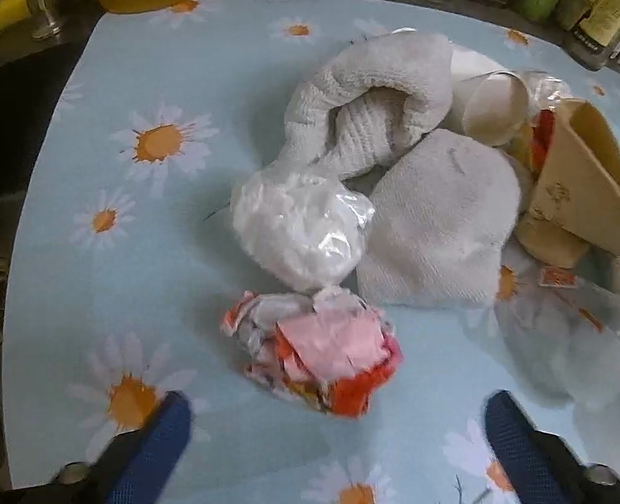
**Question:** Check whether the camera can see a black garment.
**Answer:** no

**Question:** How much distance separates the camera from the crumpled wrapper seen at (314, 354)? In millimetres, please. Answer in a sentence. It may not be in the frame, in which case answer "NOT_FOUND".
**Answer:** The camera's distance to the crumpled wrapper seen at (314, 354) comes out to 118 mm.

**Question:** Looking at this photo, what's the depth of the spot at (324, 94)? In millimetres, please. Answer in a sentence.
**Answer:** From the look of it, the spot at (324, 94) is 154 mm from the camera.

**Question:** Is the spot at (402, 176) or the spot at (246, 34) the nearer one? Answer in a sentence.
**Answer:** Looking at the spot at (402, 176) and the spot at (246, 34), the camera sits closer to the spot at (402, 176).

